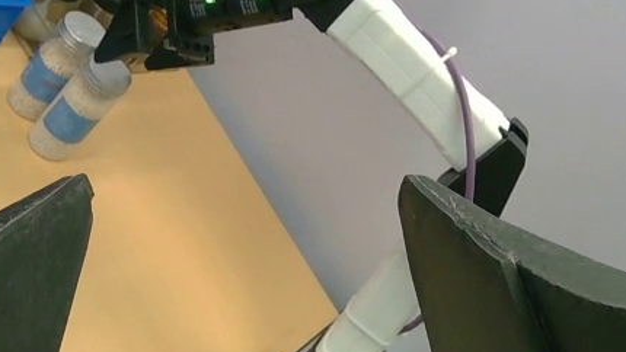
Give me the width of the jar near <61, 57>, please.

About 0.050 metres.

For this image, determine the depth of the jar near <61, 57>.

It's about 0.652 metres away.

